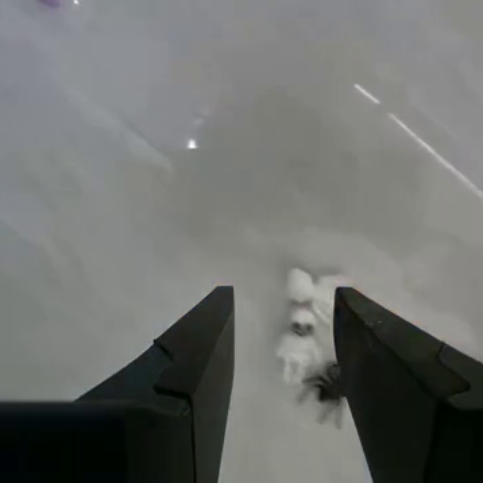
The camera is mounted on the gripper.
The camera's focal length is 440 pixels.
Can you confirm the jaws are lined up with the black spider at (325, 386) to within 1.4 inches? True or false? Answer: False
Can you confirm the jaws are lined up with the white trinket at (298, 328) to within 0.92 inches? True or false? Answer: False
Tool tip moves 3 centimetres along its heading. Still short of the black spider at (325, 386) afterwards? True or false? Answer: True
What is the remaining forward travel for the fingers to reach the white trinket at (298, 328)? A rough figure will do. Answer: 7 centimetres
